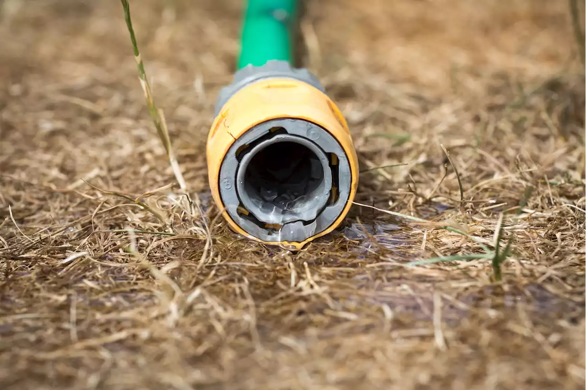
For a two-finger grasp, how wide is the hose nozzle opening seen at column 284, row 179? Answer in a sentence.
It measures about 2.1 cm.

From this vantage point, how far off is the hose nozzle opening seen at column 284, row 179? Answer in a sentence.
The depth is 19.6 cm.

